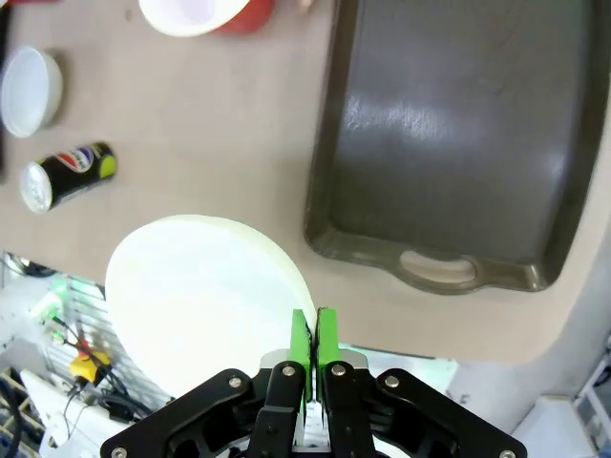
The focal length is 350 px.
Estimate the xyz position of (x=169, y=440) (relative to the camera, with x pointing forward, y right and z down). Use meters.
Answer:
(0.080, -0.038, 0.057)

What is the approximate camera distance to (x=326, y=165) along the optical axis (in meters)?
0.317

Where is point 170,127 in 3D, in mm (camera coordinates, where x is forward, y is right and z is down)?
(336, -144, -115)

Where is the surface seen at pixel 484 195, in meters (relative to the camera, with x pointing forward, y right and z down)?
(0.315, 0.179, -0.041)

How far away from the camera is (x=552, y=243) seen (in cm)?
31.4

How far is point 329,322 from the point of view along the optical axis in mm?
138

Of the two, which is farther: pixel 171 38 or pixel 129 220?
pixel 129 220

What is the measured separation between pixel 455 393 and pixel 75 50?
1.891m

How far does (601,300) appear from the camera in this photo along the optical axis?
1.206 meters

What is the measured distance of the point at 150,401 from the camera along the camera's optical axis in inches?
29.24

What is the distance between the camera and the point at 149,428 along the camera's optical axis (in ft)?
0.266

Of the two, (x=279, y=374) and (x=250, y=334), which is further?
(x=250, y=334)

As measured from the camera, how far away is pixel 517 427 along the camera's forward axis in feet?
5.207

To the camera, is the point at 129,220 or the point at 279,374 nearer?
the point at 279,374

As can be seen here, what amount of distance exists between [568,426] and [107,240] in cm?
213.0

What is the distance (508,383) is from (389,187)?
5.511 feet

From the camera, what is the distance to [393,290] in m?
0.370

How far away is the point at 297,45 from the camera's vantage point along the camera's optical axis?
0.289 meters

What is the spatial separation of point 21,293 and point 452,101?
0.855 meters

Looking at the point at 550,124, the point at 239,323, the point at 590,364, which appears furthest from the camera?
the point at 590,364

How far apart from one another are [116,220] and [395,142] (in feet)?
1.112

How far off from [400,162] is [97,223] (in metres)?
0.376

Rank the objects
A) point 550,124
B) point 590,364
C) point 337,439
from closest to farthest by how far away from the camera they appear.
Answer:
point 337,439 → point 550,124 → point 590,364
